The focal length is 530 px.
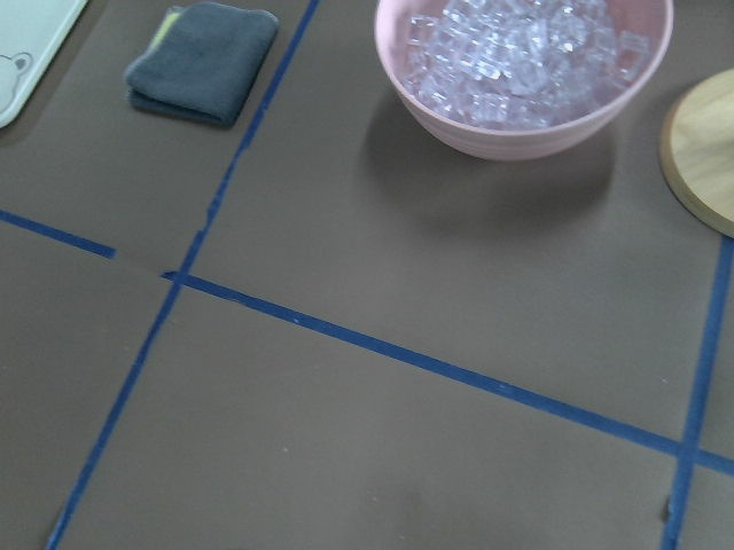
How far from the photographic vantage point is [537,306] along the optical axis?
0.396m

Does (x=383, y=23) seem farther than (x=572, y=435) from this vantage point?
Yes

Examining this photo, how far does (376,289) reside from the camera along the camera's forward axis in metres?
0.421

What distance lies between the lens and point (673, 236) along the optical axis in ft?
1.298

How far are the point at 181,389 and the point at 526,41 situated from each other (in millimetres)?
385

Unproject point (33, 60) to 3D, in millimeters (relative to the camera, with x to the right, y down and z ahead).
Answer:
(-355, -227, 560)

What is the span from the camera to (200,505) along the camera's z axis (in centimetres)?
38.9

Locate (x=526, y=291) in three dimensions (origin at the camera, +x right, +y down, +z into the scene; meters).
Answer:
(0.120, 0.014, 0.401)

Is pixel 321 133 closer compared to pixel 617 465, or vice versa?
pixel 617 465

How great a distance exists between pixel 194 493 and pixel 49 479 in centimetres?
12.3

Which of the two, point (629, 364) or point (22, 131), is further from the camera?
point (22, 131)

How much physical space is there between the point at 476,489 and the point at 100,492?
283 mm

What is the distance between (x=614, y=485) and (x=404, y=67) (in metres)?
0.336

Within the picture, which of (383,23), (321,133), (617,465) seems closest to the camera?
(617,465)

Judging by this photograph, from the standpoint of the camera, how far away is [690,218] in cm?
39.8

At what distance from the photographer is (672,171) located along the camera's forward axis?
0.405 m

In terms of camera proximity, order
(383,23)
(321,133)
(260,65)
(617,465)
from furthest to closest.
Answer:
(260,65), (321,133), (383,23), (617,465)

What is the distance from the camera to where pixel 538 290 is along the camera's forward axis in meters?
0.399

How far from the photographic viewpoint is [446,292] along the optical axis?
411 mm

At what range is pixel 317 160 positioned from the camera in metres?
0.470

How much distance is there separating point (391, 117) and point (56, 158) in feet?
1.088

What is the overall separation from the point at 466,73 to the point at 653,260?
201 millimetres

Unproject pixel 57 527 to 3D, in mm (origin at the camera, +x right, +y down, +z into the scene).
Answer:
(-236, 194, 401)
